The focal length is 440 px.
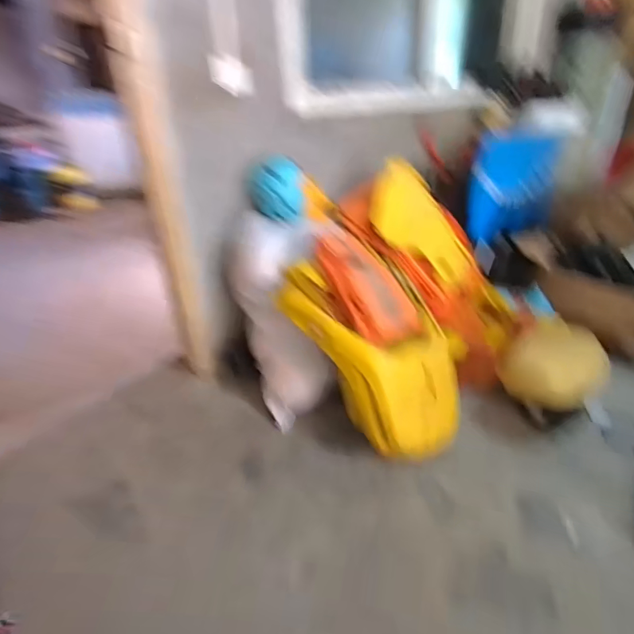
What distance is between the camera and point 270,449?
1465 mm

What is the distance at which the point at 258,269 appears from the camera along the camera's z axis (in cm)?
155.7

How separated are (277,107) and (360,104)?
2.239ft

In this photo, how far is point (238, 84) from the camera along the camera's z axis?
143.5 cm

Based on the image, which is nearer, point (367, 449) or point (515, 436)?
point (367, 449)

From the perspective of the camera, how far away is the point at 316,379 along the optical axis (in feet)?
4.82

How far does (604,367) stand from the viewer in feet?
4.57

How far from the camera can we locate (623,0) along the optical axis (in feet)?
6.50

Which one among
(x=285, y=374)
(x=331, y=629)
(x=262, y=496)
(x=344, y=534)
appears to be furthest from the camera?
(x=285, y=374)

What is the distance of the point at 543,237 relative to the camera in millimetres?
2019

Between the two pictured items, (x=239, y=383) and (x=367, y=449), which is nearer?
(x=367, y=449)

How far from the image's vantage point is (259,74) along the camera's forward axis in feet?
4.79

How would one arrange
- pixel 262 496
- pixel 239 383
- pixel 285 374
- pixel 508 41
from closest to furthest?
pixel 262 496
pixel 285 374
pixel 239 383
pixel 508 41

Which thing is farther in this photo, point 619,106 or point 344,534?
point 619,106

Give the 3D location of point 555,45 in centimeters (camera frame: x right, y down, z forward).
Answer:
(119.1, -135.8, 204.2)

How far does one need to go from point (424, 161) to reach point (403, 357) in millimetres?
1073

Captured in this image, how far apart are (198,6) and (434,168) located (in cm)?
117.3

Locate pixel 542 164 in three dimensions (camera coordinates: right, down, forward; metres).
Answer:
(1.094, -0.740, 2.001)

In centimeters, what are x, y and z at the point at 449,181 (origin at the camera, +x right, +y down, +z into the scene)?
(63.1, -64.2, 200.5)

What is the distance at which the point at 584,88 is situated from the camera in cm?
212.0

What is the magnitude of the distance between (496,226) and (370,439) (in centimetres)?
122.9

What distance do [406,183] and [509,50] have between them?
1.11 meters

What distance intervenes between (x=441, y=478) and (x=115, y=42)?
1615 millimetres
